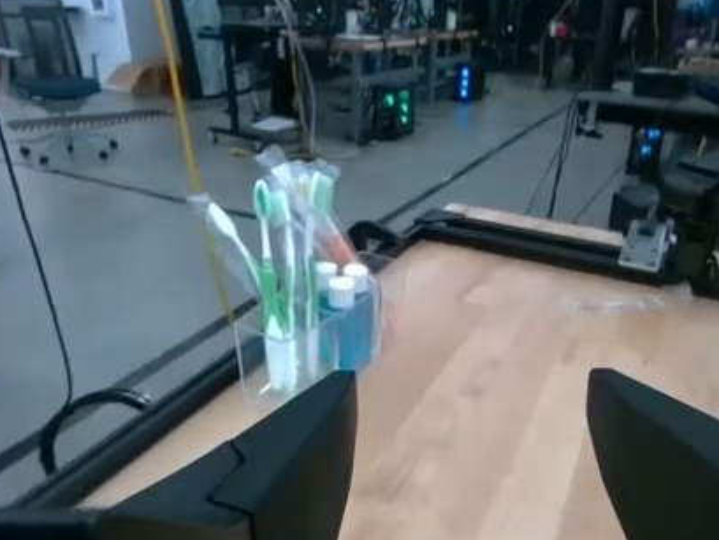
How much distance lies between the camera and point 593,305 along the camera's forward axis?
64.7 cm

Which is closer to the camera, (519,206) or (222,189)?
(519,206)

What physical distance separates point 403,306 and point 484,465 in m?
0.256

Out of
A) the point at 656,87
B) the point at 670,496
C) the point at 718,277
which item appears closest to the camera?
the point at 670,496

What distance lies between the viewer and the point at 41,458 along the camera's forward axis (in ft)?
4.609

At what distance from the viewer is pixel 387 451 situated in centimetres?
43.8

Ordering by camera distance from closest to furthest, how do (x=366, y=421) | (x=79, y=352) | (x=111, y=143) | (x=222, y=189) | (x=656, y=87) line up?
(x=366, y=421) < (x=656, y=87) < (x=79, y=352) < (x=222, y=189) < (x=111, y=143)

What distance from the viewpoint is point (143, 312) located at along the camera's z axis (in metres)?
2.355

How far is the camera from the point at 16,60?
14.844ft

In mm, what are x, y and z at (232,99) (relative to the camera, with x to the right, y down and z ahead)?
(-1075, -1472, 5100)

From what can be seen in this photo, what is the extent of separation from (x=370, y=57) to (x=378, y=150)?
2.895 ft

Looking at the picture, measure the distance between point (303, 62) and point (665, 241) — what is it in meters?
4.314

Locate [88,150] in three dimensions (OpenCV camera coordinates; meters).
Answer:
(-2.082, -0.924, 4.662)

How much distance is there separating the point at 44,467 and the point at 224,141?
3.951 meters

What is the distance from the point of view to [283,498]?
68mm

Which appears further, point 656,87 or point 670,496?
point 656,87

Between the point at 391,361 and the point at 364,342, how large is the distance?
4.2cm

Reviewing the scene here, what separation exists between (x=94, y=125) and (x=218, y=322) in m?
3.659

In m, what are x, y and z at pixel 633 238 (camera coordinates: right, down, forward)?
(0.389, -0.045, 0.773)

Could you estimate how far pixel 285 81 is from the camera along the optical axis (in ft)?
16.945

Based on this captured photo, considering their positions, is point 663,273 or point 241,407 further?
point 663,273

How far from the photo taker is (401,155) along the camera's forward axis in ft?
15.321

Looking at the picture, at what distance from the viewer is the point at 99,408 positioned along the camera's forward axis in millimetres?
1701
